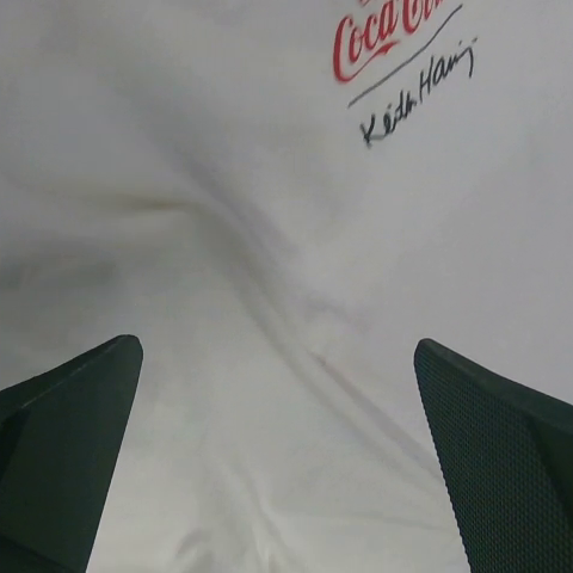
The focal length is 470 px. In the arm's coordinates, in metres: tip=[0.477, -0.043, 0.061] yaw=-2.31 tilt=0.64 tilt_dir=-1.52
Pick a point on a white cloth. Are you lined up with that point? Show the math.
White cloth: pixel (198, 178)
Spot straight below the gripper: (222, 294)
Offset right in the image ≈ -0.006 m
Offset up in the image ≈ 0.046 m
Image right, in the arm's axes = (cos(yaw), sin(yaw)) = (cos(-2.31), sin(-2.31)) = (-0.674, -0.739)
Image up, in the arm's axes = (-sin(yaw), cos(yaw)) = (0.739, -0.674)
Move = offset right * image right + offset up * image up = -0.006 * (-0.674, -0.739) + 0.046 * (0.739, -0.674) = (0.038, -0.027) m
Goal = tip + move = (0.477, -0.043) + (0.038, -0.027) = (0.515, -0.070) m
Length of the move = sqrt(0.038^2 + (-0.027)^2) = 0.047 m
Lined up (within 0.02 m)? 0.047 >= 0.02, so no
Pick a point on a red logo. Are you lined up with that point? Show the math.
Red logo: pixel (368, 38)
Spot straight below the gripper: (222, 294)
Offset right in the image ≈ 0.059 m
Offset up in the image ≈ 0.091 m
Image right, in the arm's axes = (cos(yaw), sin(yaw)) = (cos(-2.31), sin(-2.31)) = (-0.674, -0.739)
Image up, in the arm's axes = (-sin(yaw), cos(yaw)) = (0.739, -0.674)
Move = offset right * image right + offset up * image up = 0.059 * (-0.674, -0.739) + 0.091 * (0.739, -0.674) = (0.027, -0.105) m
Goal = tip + move = (0.477, -0.043) + (0.027, -0.105) = (0.504, -0.148) m
Length of the move = sqrt(0.027^2 + (-0.105)^2) = 0.108 m
Lined up (within 0.02 m)? 0.108 >= 0.02, so no
